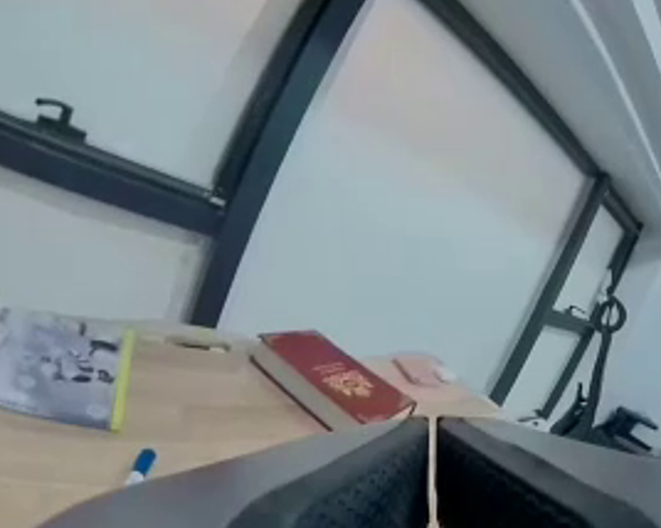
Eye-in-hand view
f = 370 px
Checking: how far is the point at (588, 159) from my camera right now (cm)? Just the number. 159.2
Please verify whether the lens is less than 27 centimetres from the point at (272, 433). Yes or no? No.
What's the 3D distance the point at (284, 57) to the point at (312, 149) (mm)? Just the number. 266
